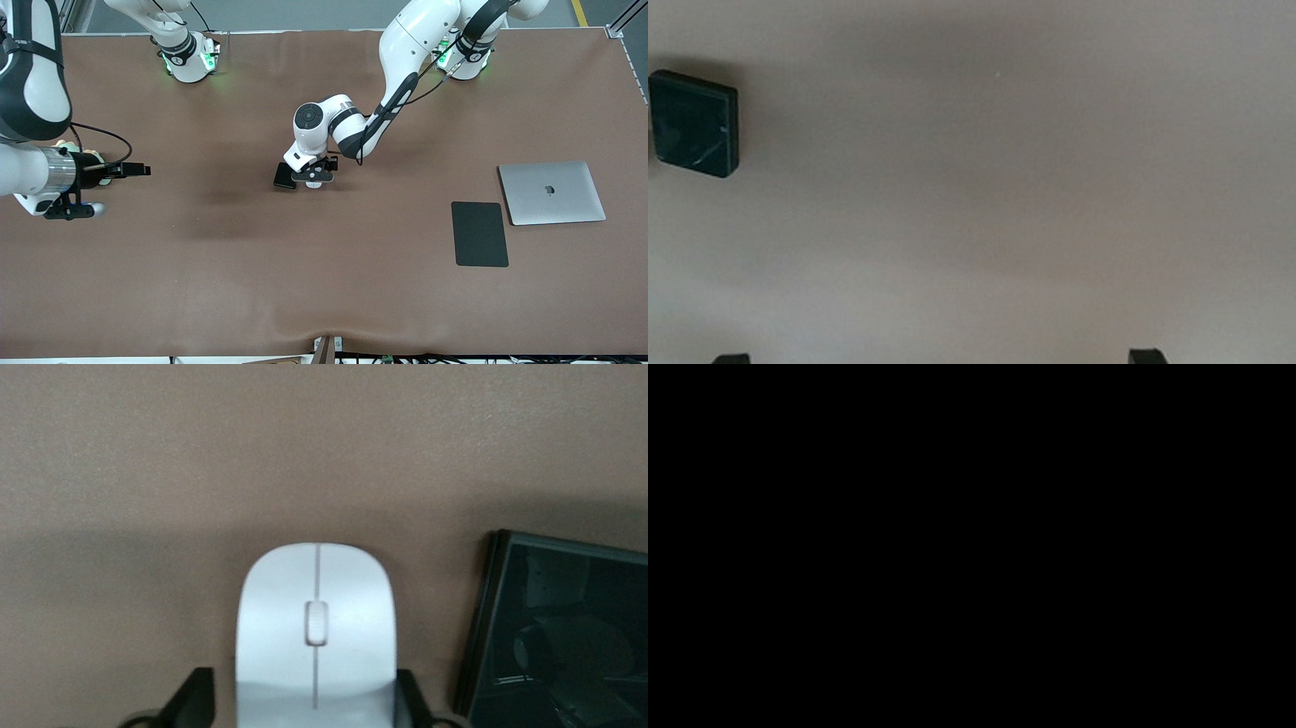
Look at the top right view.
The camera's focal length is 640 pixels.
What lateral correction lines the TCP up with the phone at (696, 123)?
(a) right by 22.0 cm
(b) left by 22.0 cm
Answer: b
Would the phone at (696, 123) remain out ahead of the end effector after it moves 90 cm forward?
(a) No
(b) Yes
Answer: a
